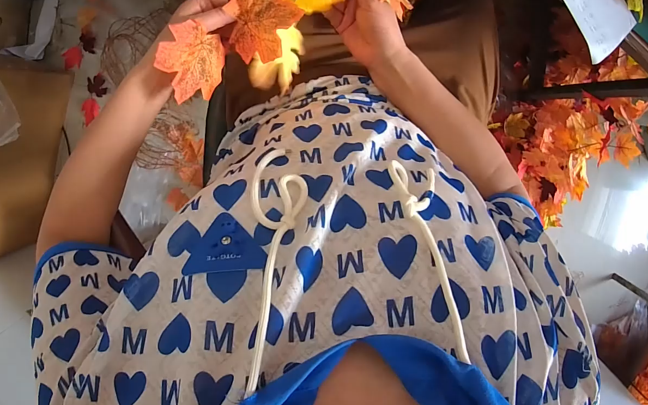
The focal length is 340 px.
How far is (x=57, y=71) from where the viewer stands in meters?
0.897

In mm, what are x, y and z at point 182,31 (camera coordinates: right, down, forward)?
(-121, -148, 246)

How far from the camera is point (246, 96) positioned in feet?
1.390

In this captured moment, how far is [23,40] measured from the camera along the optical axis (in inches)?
34.77

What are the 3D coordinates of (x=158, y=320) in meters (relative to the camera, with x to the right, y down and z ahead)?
(-0.102, 0.078, 0.186)

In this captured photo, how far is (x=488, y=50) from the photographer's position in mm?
483

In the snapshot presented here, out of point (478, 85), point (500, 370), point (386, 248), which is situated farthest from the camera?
point (478, 85)

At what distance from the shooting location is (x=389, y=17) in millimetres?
324

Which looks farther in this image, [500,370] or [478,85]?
[478,85]

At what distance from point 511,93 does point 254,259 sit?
3.368 feet

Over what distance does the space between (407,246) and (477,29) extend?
1.534 feet

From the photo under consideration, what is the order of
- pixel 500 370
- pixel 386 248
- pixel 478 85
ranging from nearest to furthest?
pixel 500 370
pixel 386 248
pixel 478 85

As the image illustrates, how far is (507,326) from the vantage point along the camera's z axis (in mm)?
173

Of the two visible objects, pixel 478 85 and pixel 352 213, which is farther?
pixel 478 85

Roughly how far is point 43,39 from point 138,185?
0.809 m

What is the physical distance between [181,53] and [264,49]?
77 millimetres

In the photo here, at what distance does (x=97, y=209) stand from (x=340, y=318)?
0.835 ft

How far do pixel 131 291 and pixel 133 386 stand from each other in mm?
64

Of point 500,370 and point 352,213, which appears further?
point 352,213

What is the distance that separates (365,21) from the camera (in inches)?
12.78

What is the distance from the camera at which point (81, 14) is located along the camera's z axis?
87.4cm

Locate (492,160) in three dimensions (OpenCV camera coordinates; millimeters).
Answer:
(190, -43, 341)

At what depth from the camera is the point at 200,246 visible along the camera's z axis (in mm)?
216
